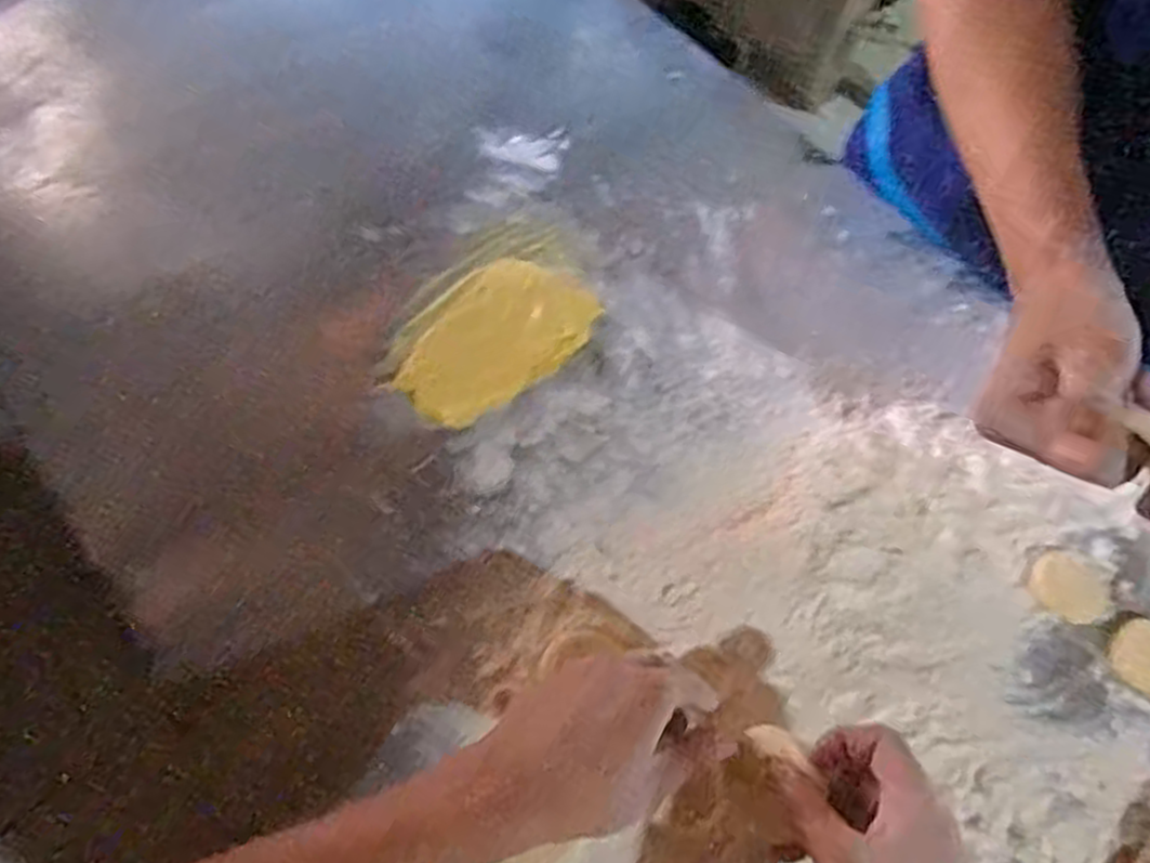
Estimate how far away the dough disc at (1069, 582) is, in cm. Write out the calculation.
Endpoints: (1025, 586), (1111, 586)
Real size ≈ 5.6 cm
Apparent size = 1111 - 1025 = 86 px
Focal length ≈ 840 px
Distance from the camera = focal length * real size / apparent size = 840 * 5.6 / 86 = 54.7 cm
